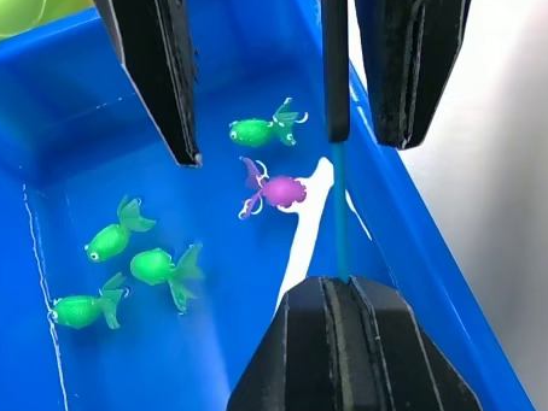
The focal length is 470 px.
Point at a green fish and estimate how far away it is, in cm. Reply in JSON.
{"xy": [112, 239], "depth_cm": 22.3}
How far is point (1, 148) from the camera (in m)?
0.226
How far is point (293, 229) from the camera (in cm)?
22.1
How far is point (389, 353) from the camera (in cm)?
6.4
